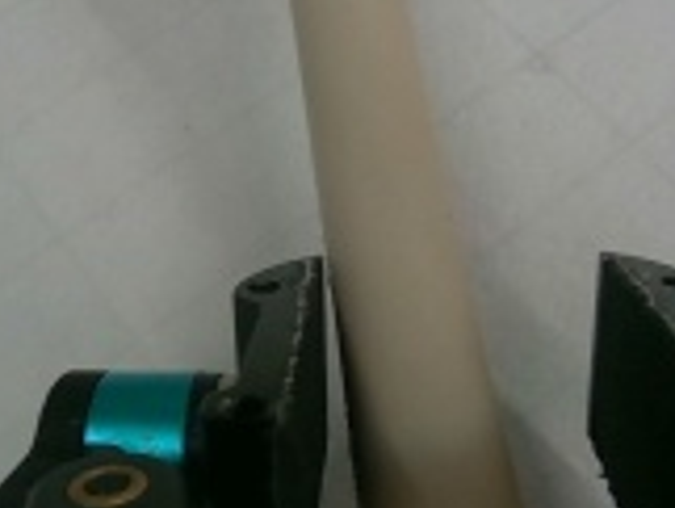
Operator: camera to point (572, 161) distance pls
I need it in cm. Digits only.
Robot: 12.6
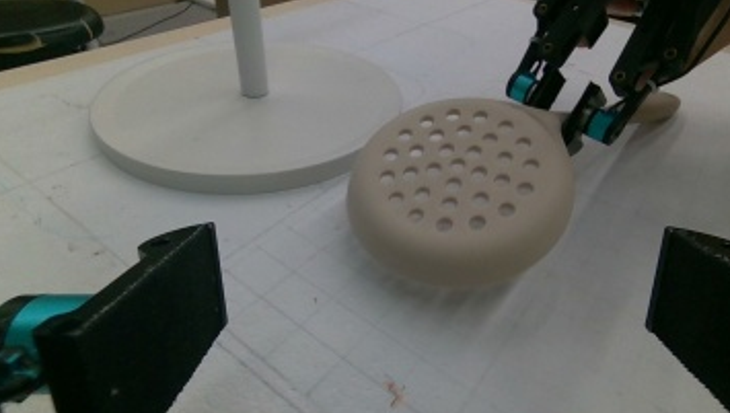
Operator: camera to point (420, 46) distance pls
I need it in cm. Digits only.
Robot: 45.2
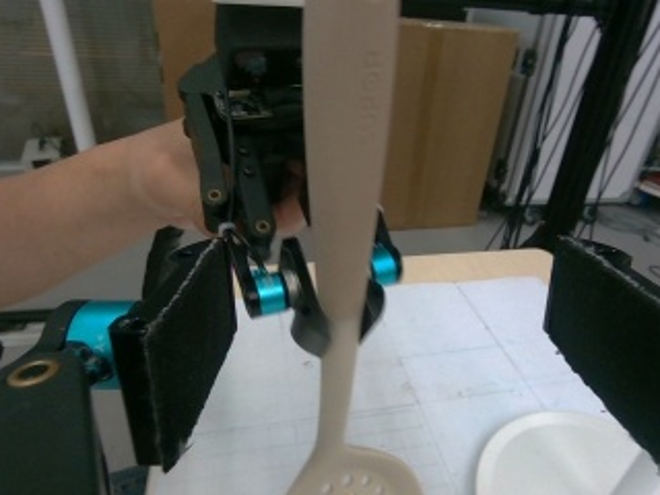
Operator: camera to point (139, 89) distance pls
I need it in cm. Digits only.
Robot: 240.8
